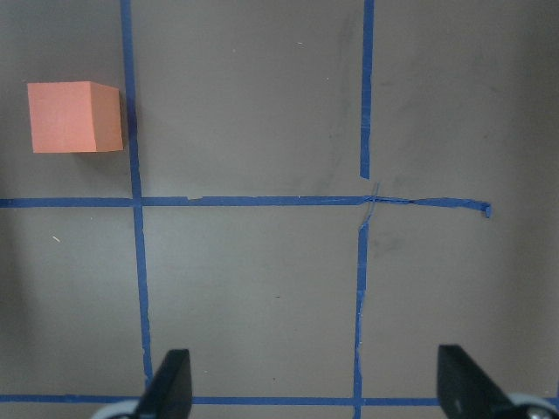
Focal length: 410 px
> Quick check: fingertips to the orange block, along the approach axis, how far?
about 221 mm
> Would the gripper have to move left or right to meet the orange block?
left
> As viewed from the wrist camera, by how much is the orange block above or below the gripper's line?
up: 122 mm
